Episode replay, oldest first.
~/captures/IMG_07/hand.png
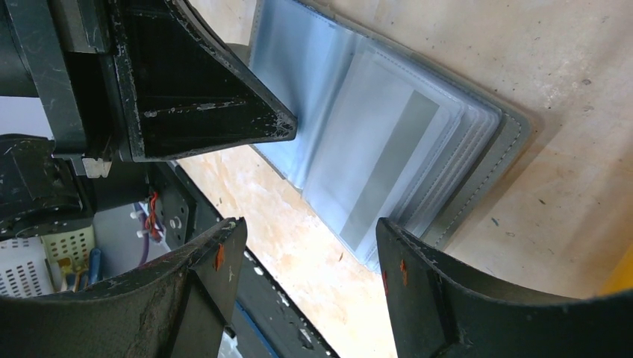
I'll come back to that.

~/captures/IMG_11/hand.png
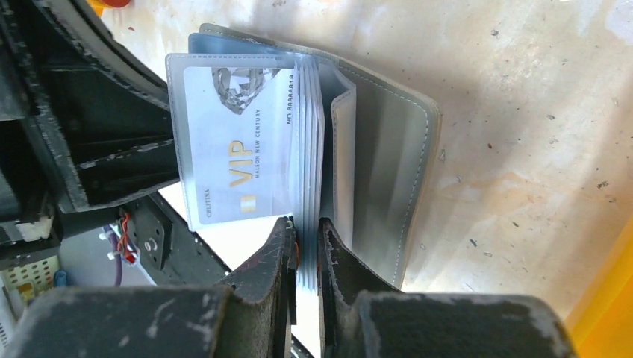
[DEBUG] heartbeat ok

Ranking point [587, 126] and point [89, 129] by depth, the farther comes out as point [89, 129].
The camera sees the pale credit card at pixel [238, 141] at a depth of 5.6 inches.
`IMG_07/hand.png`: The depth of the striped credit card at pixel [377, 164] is 5.7 inches.
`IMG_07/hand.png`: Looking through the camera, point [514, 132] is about 4.5 inches away.
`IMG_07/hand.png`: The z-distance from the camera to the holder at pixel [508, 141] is 4.6 inches.
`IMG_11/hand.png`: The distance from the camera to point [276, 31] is 6.8 inches.
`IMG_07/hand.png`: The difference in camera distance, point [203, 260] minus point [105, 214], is -18.3 inches.
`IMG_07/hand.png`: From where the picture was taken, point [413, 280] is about 3.8 inches away.
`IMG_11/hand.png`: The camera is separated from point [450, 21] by 4.8 inches.
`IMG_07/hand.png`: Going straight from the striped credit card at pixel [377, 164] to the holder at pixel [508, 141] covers 2.0 inches.
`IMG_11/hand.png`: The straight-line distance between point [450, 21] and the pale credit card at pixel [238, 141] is 3.9 inches.
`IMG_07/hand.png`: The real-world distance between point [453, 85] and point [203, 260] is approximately 4.3 inches.
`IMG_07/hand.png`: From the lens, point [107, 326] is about 2.1 inches away.
